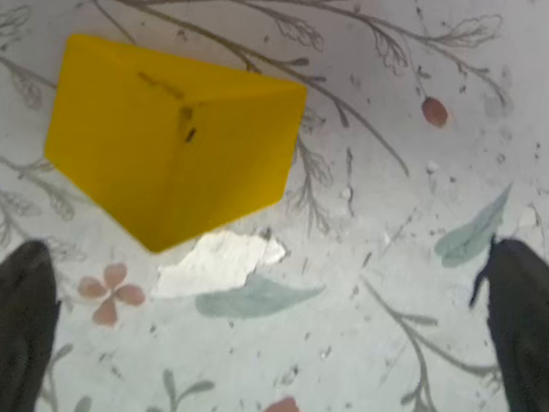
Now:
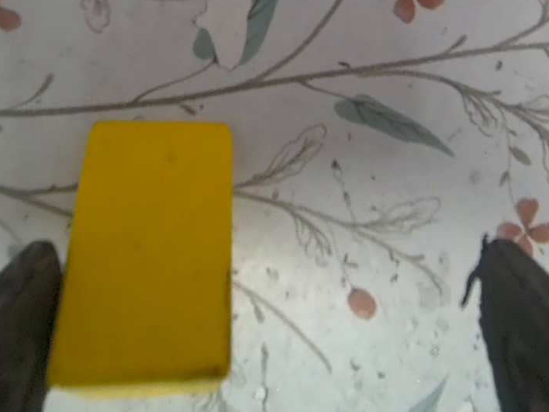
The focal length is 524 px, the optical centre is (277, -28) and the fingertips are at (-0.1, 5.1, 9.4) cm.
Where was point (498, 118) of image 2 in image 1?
out of view
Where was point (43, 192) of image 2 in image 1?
[156, 2]
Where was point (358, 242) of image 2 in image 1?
[430, 54]
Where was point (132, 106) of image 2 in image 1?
out of view
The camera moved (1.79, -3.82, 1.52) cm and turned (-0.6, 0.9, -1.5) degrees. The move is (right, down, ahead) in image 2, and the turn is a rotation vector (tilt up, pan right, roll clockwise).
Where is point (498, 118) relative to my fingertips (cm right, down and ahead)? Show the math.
In image 1: out of view, so can't triangulate
Estimated depth: about 12.1 cm
Right of the camera: about 5.1 cm
Down from the camera: about 3.2 cm
Offset = (right, down, depth) - fingertips = (5.1, 3.2, 12.1) - (-0.1, 5.1, 9.4) = (5.2, -1.9, 2.7) cm
Would the fingertips close on that exact spot? no
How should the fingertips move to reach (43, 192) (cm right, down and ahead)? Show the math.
In image 1: (156, 2)
Lens distortion: small
Without the rotation = (156, 2) rotated by (0.6, -0.9, 1.5) degrees = (147, -7)
Shift in y = -7 - 192 = -199 px
Pixels from centre = -7 - (-28) = 21 px
Depth = (focal length * move down - pixels from centre * move ahead) / shift = (524 * (-3.82) - 21 * 1.52) / (-199) = (-2001.68 - 31.92) / (-199) = -2033.6 / (-199) = 10.2 cm
Right of the camera: about -4.5 cm
Down from the camera: about 4.0 cm
Offset = (right, down, depth) - fingertips = (-4.5, 4.0, 10.2) - (-0.1, 5.1, 9.4) = (-4.4, -1.1, 0.8) cm
Would the fingertips close on that exact spot? maybe
